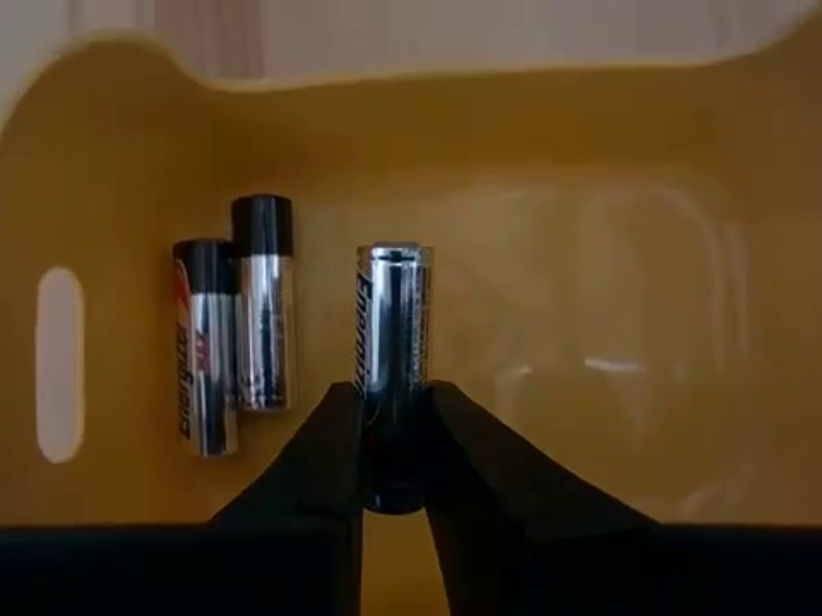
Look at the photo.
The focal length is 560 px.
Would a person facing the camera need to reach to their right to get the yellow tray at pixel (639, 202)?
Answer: no
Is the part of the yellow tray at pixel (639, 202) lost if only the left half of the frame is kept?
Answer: yes
